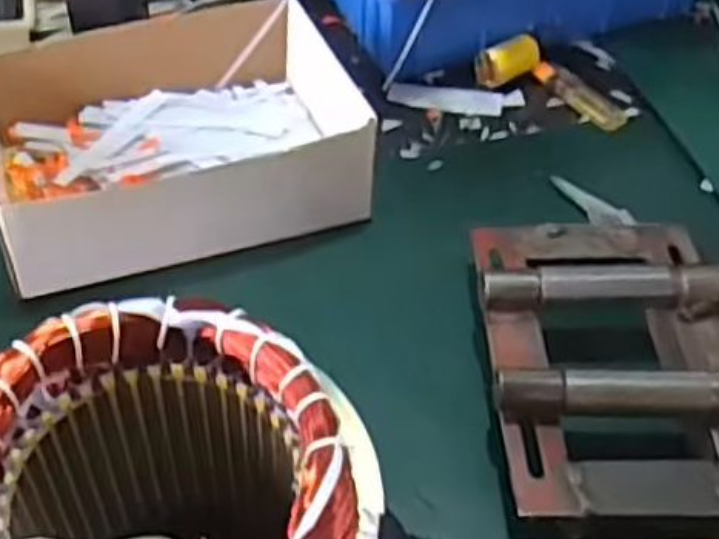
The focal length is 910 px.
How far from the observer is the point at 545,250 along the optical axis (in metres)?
0.577

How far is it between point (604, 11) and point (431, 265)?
312mm

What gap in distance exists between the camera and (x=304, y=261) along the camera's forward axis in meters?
0.599

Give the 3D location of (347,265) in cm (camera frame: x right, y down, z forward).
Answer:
(-0.9, -0.3, 60.0)

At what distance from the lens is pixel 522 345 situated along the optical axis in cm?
52.1

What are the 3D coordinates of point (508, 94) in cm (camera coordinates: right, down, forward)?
(11.7, -13.9, 74.2)

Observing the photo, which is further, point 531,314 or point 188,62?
point 188,62

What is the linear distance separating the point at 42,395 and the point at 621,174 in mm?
480

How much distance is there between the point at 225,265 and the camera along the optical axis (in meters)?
0.591

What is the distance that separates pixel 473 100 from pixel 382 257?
189 mm

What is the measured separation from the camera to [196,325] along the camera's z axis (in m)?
0.338

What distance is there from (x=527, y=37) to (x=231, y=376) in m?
0.484

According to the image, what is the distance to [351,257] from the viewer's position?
604 millimetres

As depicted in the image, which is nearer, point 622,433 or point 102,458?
point 102,458

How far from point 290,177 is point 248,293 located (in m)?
0.077

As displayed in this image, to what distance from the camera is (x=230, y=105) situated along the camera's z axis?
68.8cm

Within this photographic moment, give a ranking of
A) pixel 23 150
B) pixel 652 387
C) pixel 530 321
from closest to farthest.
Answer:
pixel 652 387
pixel 530 321
pixel 23 150

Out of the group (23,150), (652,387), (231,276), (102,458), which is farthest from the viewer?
(23,150)

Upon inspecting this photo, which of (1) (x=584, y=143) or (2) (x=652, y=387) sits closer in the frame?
(2) (x=652, y=387)

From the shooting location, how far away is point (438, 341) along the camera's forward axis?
1.840 ft

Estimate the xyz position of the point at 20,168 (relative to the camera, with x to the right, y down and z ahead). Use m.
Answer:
(-0.241, -0.072, 0.629)

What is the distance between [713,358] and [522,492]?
13.9 centimetres

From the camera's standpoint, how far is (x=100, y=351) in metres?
0.343
